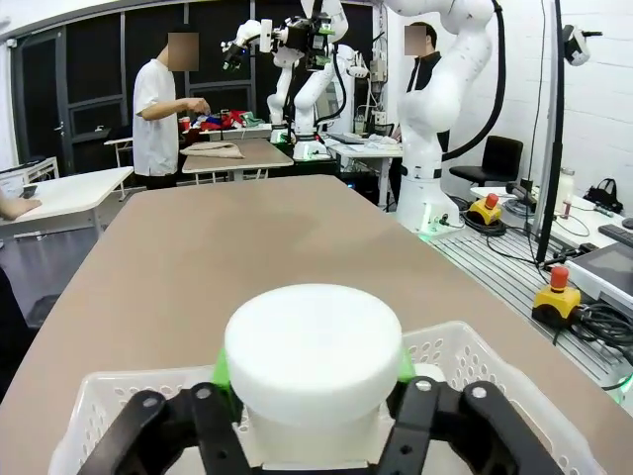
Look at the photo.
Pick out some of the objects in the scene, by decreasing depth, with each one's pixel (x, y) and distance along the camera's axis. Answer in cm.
- black chair: [386, 130], 473.4 cm
- black chair: [501, 157], 277.7 cm
- black keyboard: [343, 139], 259.8 cm
- beige cloth: [221, 149], 226.7 cm
- black handbag: [604, 195], 187.1 cm
- black keyboard: [618, 234], 84.4 cm
- white plastic basket: [463, 356], 25.0 cm

